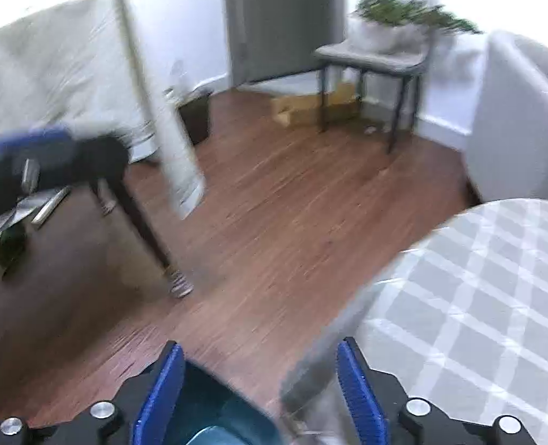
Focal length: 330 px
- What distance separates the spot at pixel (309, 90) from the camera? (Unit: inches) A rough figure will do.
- 83 in.
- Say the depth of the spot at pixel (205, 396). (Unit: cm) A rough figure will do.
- 48 cm.
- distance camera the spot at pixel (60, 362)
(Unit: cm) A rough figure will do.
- 65 cm.
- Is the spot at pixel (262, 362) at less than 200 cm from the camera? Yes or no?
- Yes.
